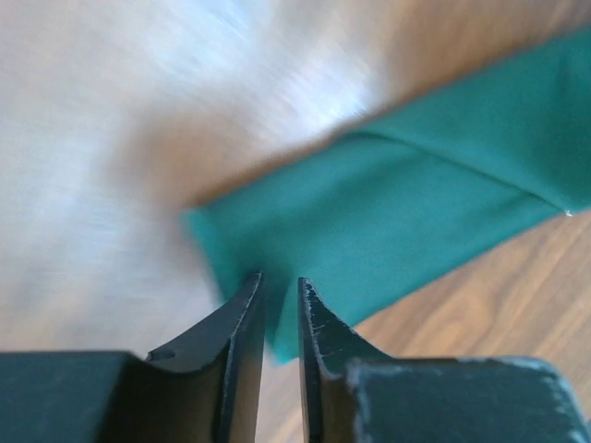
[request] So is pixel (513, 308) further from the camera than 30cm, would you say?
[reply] Nope.
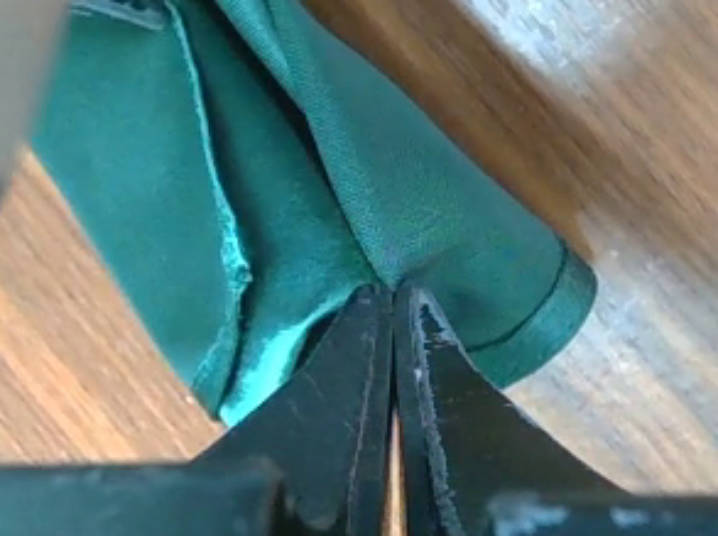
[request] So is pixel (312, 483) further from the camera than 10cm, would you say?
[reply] Nope.
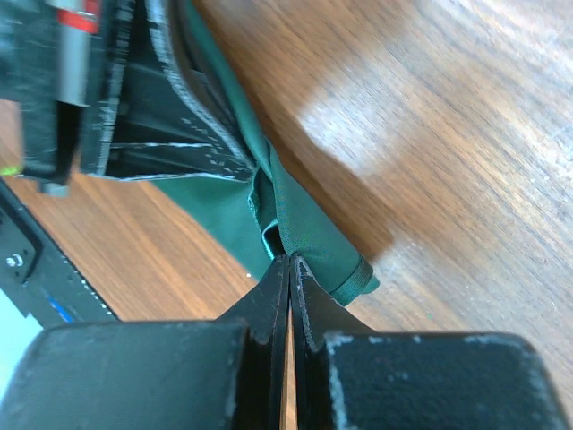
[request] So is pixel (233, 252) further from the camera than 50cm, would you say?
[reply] Nope.
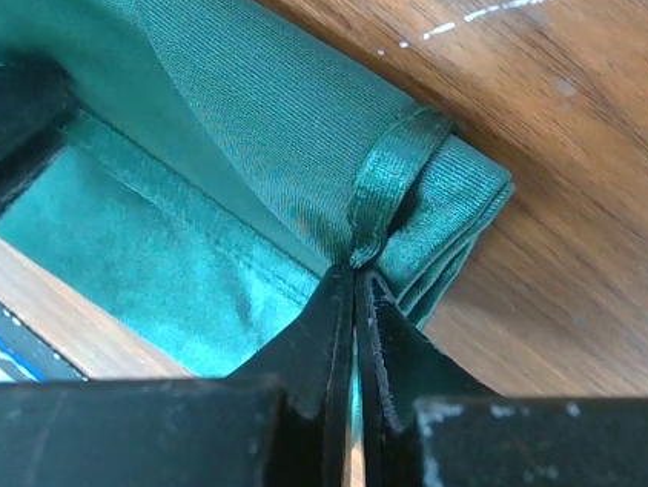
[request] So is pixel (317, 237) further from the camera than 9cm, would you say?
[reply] Yep.
